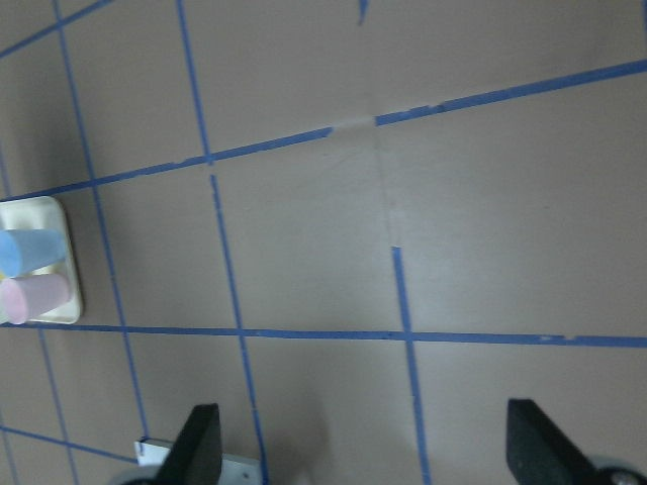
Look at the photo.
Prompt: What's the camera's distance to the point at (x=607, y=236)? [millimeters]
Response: About 419 mm.

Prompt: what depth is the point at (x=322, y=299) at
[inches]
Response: 22.5 in, roughly.

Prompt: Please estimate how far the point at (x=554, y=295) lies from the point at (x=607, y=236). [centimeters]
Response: The distance is about 7.1 cm.

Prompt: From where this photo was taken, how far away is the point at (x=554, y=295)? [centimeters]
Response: Looks like 44.8 cm.

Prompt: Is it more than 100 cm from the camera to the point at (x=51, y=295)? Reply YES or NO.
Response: NO

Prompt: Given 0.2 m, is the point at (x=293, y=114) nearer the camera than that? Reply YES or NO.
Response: NO

